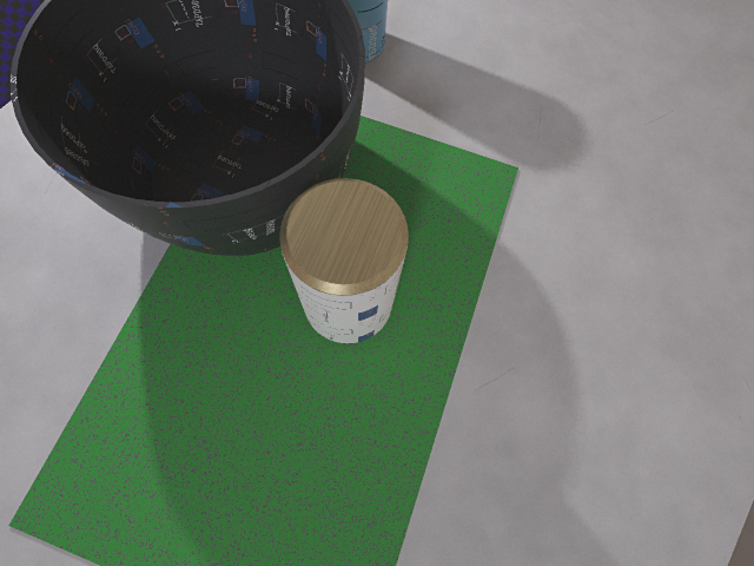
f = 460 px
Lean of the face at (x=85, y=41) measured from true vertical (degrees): 5
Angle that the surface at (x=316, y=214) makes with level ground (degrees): 0
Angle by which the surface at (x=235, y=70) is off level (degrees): 72
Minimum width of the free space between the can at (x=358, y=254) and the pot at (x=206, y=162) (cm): 0.9
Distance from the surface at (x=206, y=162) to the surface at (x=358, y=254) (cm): 21.5
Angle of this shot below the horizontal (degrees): 70
